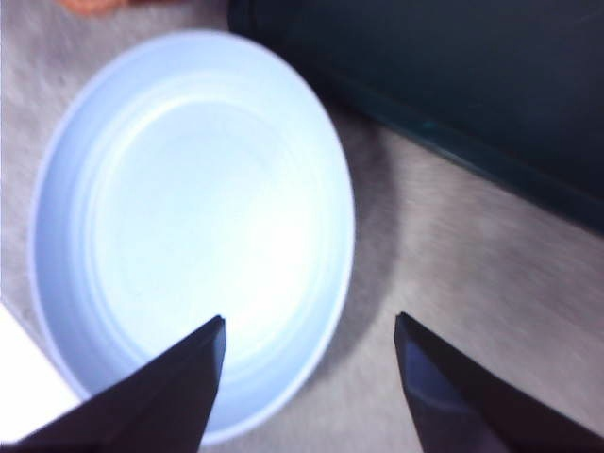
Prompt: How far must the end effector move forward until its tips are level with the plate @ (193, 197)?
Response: 125mm

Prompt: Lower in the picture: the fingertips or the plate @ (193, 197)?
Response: The fingertips

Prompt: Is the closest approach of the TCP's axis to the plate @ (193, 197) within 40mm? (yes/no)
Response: No

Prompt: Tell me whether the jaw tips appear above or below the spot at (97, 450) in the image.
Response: Above

